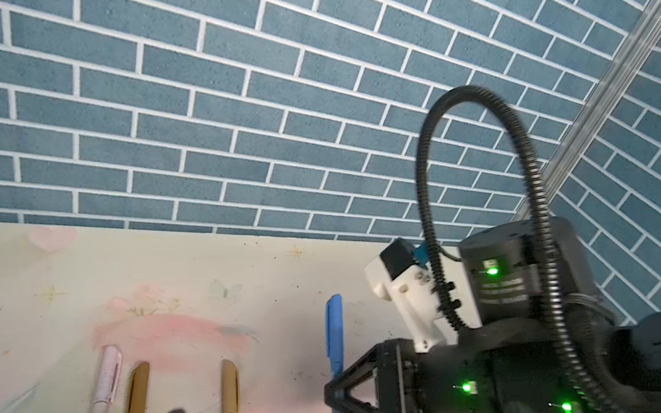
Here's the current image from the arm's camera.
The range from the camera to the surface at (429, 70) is 598 millimetres.
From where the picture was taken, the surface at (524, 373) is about 224 millimetres away.
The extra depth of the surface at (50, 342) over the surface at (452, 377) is 178 millimetres.
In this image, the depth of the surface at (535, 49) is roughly 637 millimetres.
